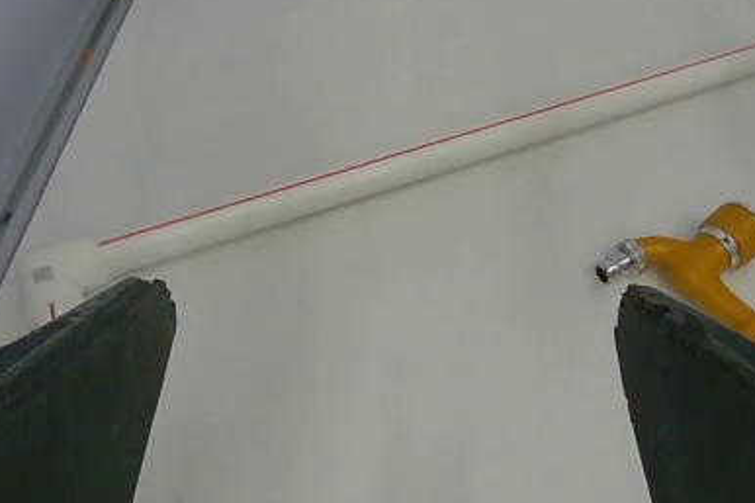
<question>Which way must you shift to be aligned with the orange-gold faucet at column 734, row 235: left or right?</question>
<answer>Looks like right.</answer>
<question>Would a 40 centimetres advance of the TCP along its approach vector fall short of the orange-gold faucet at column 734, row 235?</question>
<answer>No.</answer>
